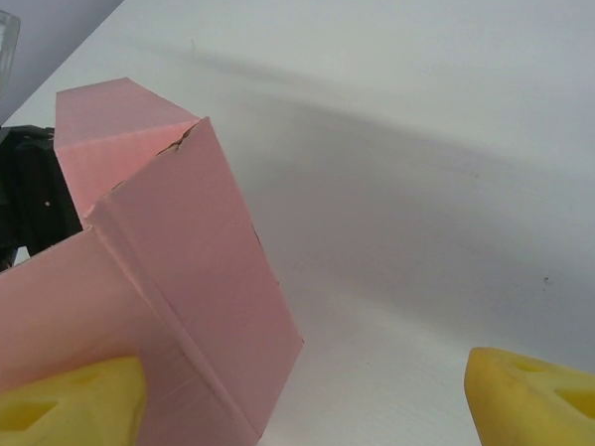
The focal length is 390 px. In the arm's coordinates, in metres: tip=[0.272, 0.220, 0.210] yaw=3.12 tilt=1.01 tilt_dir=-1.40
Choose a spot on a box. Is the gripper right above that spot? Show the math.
Box: at (175, 279)
Where the gripper would land: (387, 415)
Offset right in the image ≈ -0.026 m
Offset up in the image ≈ 0.019 m
Image right, in the arm's axes = (cos(yaw), sin(yaw)) = (cos(3.12), sin(3.12)) = (-1.000, 0.022)
Image up, in the arm's axes = (-sin(yaw), cos(yaw)) = (-0.022, -1.000)
Move = offset right · image right + offset up · image up = -0.026 · (-1.000, 0.022) + 0.019 · (-0.022, -1.000) = (0.026, -0.020) m
Goal = tip + move = (0.272, 0.220) + (0.026, -0.020) = (0.298, 0.200) m
Length of the move = √(0.026² + (-0.020)²) = 0.033 m
Lined up (within 0.02 m)? 0.033 ≥ 0.02, so no
